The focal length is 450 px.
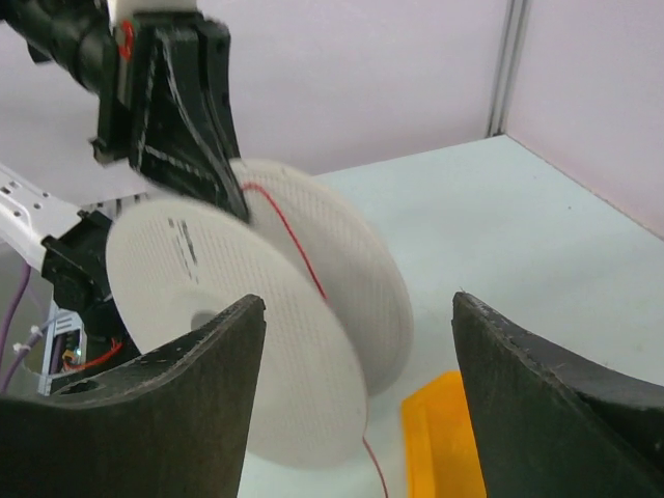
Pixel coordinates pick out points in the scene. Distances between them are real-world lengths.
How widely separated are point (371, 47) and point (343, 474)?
0.671 metres

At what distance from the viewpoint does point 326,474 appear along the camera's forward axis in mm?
409

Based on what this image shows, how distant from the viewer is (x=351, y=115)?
0.840 metres

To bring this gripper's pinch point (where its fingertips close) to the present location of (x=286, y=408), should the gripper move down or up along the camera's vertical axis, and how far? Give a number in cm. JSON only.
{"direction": "down", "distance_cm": 7.3}

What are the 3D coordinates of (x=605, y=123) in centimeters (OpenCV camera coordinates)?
(44.7, -20.4, 69.8)

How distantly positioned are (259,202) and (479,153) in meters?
0.684

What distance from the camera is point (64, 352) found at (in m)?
0.530

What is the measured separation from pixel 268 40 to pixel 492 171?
1.464 feet

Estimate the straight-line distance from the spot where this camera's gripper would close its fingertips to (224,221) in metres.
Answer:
0.095

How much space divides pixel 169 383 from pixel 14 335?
2.005 feet

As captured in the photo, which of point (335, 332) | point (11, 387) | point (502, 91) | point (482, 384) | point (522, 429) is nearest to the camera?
point (522, 429)

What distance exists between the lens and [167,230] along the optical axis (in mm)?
243

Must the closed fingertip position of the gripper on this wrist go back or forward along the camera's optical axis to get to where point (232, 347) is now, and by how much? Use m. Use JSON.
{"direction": "back", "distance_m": 0.038}

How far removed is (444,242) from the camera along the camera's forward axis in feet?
2.149

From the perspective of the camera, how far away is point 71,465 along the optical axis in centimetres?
5.6

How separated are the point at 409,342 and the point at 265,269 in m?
0.113

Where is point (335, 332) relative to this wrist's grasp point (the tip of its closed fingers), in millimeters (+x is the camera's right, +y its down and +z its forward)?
(-7, 22, 64)

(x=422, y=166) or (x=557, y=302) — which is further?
(x=422, y=166)

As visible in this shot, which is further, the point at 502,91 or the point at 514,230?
the point at 502,91

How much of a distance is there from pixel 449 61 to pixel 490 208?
0.318m

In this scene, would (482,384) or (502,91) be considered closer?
(482,384)

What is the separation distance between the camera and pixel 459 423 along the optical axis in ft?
1.409

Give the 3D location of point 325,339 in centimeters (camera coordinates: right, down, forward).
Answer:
(-0.3, 4.4, 21.8)

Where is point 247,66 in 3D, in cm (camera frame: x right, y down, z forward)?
(-13.5, -29.4, 72.8)

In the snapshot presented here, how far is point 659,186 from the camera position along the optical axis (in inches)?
25.11

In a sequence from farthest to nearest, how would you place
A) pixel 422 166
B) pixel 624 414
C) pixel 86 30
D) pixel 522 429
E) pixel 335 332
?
pixel 422 166 > pixel 86 30 > pixel 335 332 > pixel 522 429 > pixel 624 414

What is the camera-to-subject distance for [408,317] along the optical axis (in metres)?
0.269
